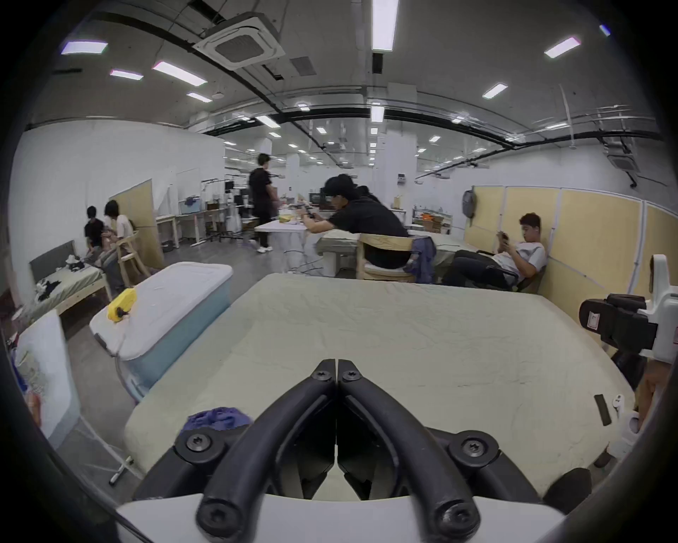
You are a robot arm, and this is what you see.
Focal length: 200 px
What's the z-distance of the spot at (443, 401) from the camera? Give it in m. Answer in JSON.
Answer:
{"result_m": 0.42}
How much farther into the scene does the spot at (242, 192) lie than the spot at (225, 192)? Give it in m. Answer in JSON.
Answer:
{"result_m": 0.82}
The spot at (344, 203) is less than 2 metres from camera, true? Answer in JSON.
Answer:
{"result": true}
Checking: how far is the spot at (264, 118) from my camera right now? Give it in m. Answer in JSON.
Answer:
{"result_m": 4.54}
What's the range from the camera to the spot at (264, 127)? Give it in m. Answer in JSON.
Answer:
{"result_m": 5.73}
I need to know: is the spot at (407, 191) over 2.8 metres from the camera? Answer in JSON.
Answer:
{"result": true}
